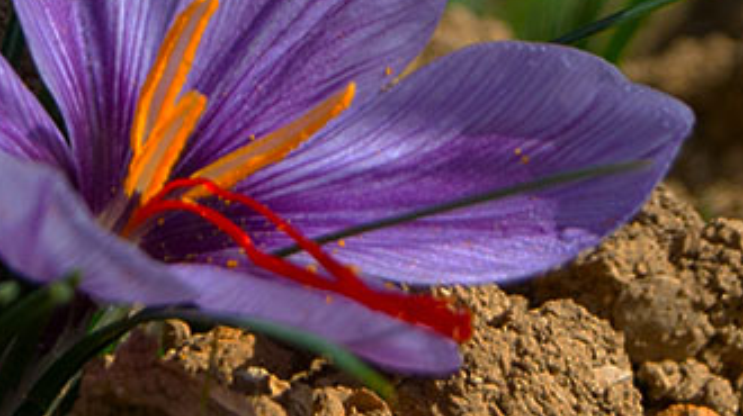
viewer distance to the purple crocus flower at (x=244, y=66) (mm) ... 237
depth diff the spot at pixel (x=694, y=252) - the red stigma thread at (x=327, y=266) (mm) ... 55
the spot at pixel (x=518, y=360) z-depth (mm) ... 257
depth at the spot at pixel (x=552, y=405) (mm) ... 255
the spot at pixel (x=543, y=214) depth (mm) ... 229
